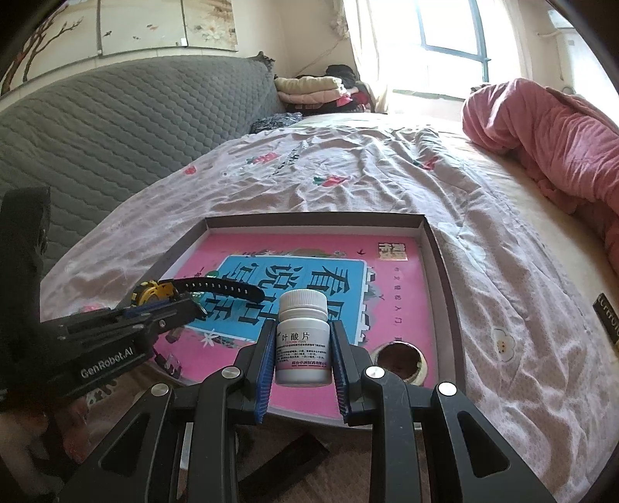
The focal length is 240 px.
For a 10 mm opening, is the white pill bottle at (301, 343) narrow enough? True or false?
false
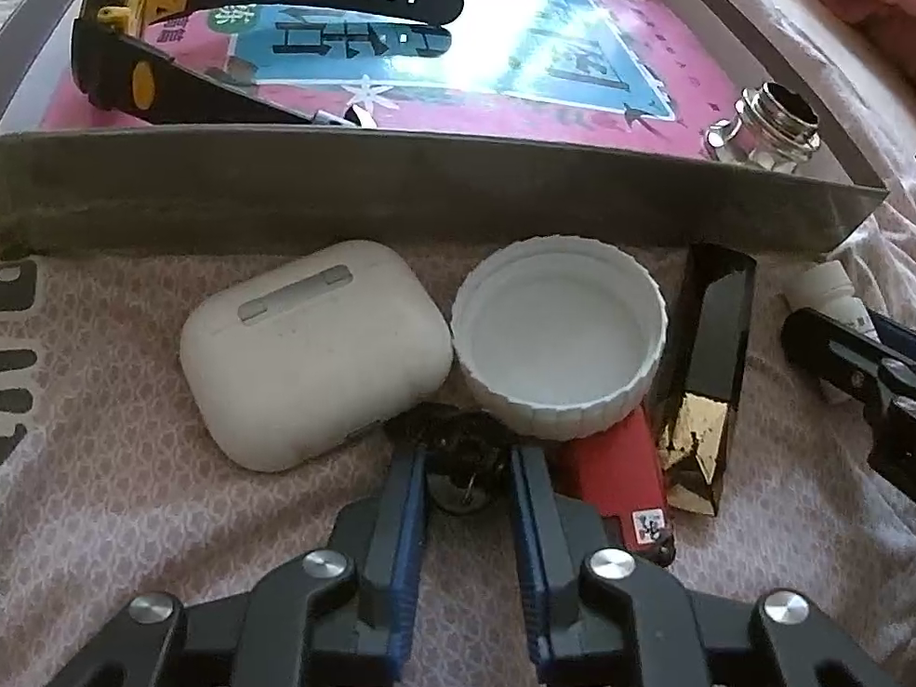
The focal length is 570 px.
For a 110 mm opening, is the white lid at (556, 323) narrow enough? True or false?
true
